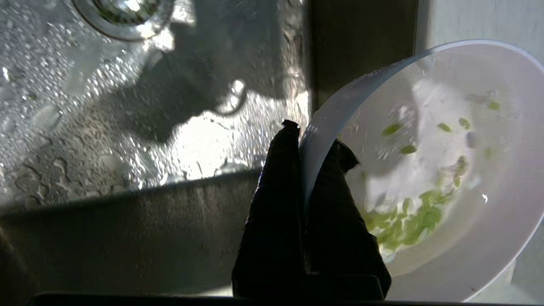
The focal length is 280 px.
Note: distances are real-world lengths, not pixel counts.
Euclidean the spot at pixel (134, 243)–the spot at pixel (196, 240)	9.7 centimeters
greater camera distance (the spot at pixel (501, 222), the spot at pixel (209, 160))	The spot at pixel (209, 160)
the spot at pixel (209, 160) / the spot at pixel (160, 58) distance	16.1 centimeters
